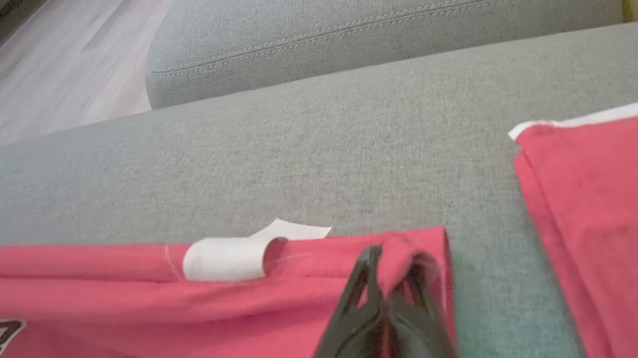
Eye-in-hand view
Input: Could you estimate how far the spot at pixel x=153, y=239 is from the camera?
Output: 224mm, roughly.
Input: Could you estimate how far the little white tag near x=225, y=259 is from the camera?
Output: 153mm, roughly.
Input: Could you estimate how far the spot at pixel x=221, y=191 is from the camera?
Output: 233mm, roughly.
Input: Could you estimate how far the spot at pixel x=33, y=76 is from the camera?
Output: 1725mm, roughly.
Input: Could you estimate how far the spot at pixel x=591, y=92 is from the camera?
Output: 189mm, roughly.
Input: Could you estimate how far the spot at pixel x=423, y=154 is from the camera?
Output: 197mm, roughly.
